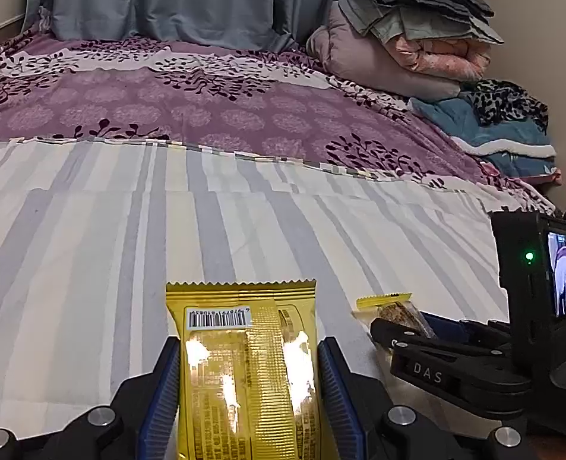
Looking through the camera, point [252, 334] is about 11.8 cm away.
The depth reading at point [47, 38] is 100.9 cm.
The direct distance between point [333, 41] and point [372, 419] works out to 143.7 cm.
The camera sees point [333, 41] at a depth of 127.4 cm.
